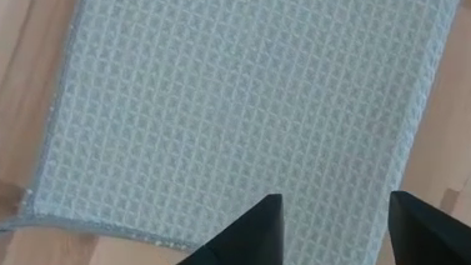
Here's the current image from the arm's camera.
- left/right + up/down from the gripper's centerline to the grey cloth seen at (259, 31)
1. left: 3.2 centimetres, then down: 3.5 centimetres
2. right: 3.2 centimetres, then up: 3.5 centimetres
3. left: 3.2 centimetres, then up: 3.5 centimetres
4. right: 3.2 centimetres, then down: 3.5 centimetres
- 3. left: 3.2 centimetres, then up: 3.5 centimetres
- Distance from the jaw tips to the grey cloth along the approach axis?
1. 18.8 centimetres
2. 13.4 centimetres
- 2. 13.4 centimetres
